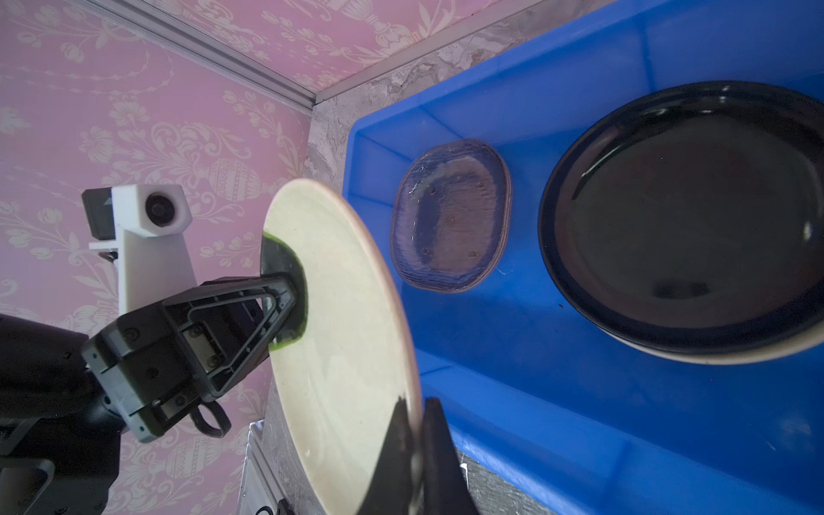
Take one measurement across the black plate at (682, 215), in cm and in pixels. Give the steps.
Real span ≈ 14.8 cm
Edge pixels: (681, 86), (681, 352)
Span in the image = 352 − 86 = 266 px
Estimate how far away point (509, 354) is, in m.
0.262
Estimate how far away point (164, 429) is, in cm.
16.6
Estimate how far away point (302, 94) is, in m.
0.649
